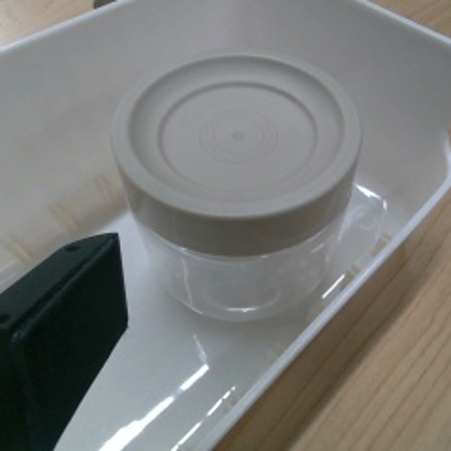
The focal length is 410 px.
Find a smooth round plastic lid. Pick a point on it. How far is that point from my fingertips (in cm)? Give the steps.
Where the fingertips would meet: pixel (309, 249), depth ~ 11.2 cm
Smooth round plastic lid: pixel (237, 130), depth ~ 13.4 cm
Ahead = object depth - fingertip depth = 13.4 - 11.2 = 2.2 cm
Right of the fingertips ~ -2.1 cm
Down from the fingertips ~ -3.8 cm
Total distance = sqrt(ahead**2 + right**2 + down**2) = sqrt(2.2**2 + (-2.1)**2 + (-3.8)**2) = 4.9 cm
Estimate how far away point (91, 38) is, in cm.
16.5
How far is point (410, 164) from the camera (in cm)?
19.8
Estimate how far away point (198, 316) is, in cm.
18.7
